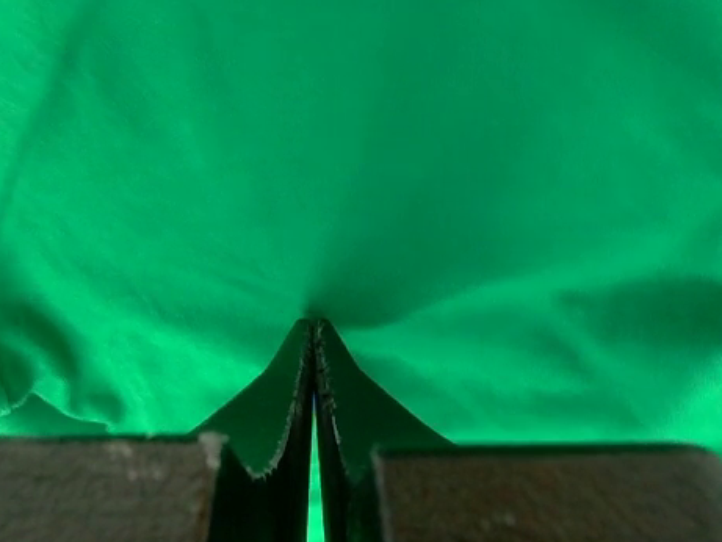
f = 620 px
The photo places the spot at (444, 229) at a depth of 12.4 centimetres.
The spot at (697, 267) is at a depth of 12.4 centimetres.
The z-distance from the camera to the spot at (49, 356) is 16.1 centimetres.
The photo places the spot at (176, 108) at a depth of 10.8 centimetres.
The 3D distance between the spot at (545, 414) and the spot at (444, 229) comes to 6.7 centimetres.
